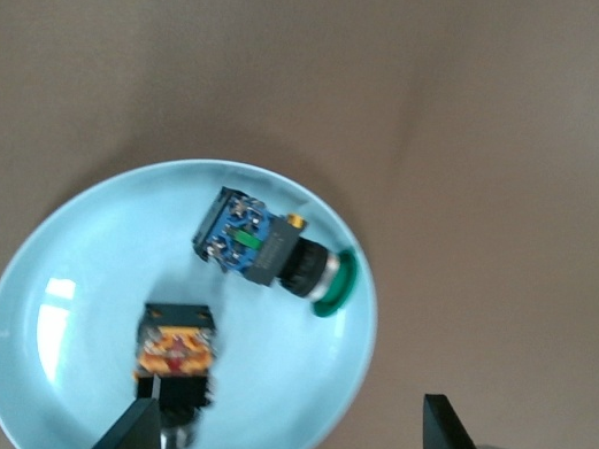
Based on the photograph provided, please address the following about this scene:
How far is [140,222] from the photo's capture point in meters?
0.214

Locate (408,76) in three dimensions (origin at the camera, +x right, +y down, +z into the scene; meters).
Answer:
(0.060, -0.081, 0.244)

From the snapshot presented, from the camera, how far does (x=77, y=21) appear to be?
0.193m

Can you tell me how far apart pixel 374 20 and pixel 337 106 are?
0.048 m

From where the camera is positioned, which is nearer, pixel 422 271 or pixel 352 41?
pixel 352 41

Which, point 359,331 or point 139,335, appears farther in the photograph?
point 359,331

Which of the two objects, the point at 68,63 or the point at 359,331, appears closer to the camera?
the point at 68,63

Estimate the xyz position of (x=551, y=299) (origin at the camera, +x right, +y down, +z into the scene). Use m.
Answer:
(0.185, 0.055, 0.316)

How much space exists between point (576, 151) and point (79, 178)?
0.302 metres

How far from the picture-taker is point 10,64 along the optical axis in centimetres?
18.9

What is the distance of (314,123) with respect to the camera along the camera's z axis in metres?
0.233

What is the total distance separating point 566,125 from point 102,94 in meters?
0.276

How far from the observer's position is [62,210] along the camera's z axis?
0.620 ft

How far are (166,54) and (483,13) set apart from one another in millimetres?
176

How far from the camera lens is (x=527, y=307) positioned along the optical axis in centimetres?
31.0

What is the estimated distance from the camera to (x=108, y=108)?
0.667 feet

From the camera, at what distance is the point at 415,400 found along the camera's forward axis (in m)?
0.296

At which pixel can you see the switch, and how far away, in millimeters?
[177,356], 207 millimeters
